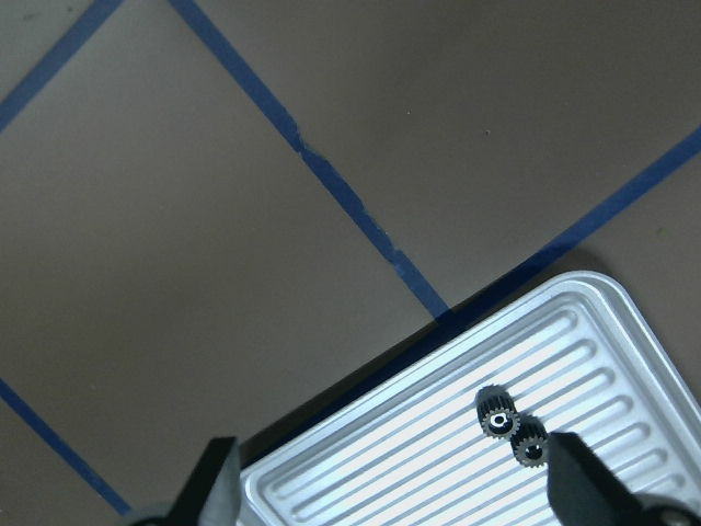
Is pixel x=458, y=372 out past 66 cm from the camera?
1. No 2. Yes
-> 1
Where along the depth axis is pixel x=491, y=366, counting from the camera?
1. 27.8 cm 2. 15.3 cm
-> 1
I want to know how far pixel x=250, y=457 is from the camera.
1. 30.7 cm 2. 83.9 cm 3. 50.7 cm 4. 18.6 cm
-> 1
